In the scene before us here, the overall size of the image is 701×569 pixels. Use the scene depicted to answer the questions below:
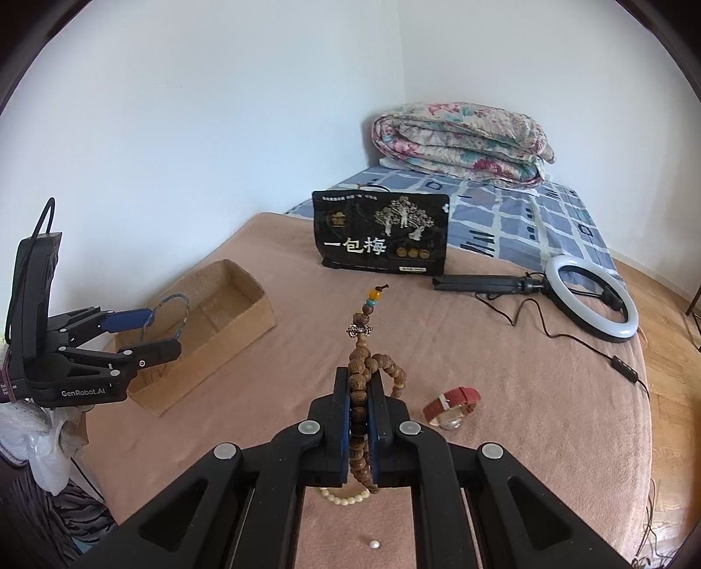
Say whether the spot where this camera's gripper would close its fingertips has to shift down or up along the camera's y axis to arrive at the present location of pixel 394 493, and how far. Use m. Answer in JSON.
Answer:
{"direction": "down", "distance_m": 0.156}

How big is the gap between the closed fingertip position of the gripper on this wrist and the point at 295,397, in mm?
216

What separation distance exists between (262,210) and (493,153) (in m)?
0.864

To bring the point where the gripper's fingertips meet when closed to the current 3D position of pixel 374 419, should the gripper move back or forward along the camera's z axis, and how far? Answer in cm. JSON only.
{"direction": "back", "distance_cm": 4.5}

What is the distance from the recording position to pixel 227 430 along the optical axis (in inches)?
11.12

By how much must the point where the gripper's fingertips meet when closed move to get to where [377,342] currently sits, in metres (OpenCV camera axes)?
(0.033, 0.017, 0.244)

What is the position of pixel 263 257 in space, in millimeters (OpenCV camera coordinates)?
(-195, -102, 563)

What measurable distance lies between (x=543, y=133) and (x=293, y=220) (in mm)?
987

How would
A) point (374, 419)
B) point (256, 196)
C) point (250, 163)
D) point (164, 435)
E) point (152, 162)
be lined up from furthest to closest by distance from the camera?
point (256, 196), point (250, 163), point (152, 162), point (164, 435), point (374, 419)

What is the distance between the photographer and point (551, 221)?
2.205 ft

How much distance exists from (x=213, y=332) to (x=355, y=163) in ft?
3.071

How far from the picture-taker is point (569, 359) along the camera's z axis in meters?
0.305

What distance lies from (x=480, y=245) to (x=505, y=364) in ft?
1.113

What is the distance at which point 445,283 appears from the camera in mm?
427

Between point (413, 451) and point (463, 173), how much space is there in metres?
1.117

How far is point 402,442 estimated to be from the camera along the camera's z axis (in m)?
0.071

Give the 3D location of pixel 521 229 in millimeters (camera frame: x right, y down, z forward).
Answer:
(471, -207, 626)

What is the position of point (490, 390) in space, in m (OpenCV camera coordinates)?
(0.175, 0.110, 0.297)

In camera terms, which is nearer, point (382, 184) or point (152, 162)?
point (152, 162)

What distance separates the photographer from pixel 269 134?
2.066 ft

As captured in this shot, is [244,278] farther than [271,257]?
No

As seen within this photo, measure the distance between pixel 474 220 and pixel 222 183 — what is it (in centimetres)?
67.3

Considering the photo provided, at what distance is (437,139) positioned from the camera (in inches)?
34.94

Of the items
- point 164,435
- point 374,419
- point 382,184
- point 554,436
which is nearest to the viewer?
point 374,419

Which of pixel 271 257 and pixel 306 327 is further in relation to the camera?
pixel 271 257

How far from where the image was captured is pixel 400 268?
472mm

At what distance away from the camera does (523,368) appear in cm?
31.2
